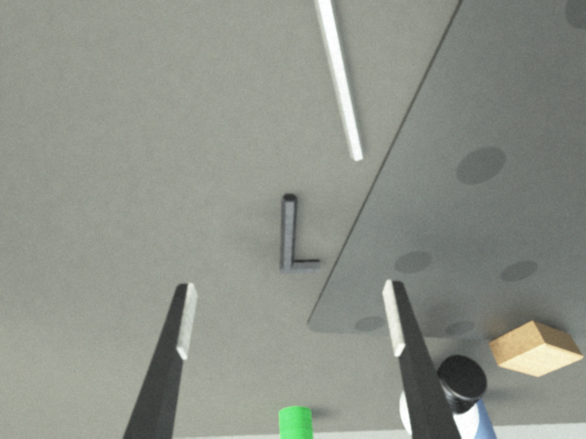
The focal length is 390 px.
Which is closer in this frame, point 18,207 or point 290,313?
point 18,207

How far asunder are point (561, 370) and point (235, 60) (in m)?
0.325

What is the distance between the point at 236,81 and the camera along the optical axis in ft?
0.362

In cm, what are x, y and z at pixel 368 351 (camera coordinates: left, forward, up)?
(-4.7, 24.4, -8.3)

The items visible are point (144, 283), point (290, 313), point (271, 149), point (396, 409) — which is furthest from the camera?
point (396, 409)

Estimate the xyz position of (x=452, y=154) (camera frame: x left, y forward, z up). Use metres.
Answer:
(-0.054, 0.132, 0.022)

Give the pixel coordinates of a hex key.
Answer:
(289, 240)

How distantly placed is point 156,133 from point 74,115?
23 millimetres

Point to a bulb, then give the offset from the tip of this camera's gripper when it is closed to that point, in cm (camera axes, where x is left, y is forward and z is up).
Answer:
(459,392), offset (-9.0, 8.3, -7.1)

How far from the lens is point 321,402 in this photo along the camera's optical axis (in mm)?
306

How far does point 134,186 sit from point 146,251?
3.6 cm

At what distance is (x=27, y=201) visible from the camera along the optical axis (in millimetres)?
137

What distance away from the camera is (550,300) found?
21.0 centimetres

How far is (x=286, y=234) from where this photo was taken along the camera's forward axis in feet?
0.496

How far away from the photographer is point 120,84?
109 mm

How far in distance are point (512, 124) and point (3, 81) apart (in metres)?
0.151

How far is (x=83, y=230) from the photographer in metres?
0.149

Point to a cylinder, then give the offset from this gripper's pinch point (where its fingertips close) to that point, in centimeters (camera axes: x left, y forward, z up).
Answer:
[296,422], offset (-0.3, 17.4, -13.5)

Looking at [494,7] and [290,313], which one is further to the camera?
[290,313]

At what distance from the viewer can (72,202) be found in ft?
0.455

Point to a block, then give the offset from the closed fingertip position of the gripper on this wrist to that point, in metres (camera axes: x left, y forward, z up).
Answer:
[535, 348], offset (-0.136, 0.091, -0.050)
